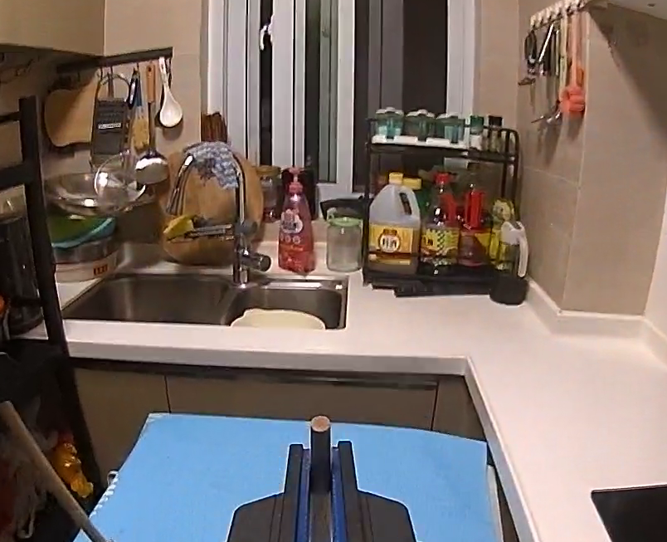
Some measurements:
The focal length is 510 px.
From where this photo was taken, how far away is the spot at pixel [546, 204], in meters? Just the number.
1.102
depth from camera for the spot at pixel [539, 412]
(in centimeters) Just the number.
73.4
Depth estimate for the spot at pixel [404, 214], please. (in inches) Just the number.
50.0
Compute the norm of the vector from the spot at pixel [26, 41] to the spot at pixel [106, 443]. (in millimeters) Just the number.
956
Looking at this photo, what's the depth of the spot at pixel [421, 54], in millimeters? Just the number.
1391
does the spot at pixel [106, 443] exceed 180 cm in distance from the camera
no
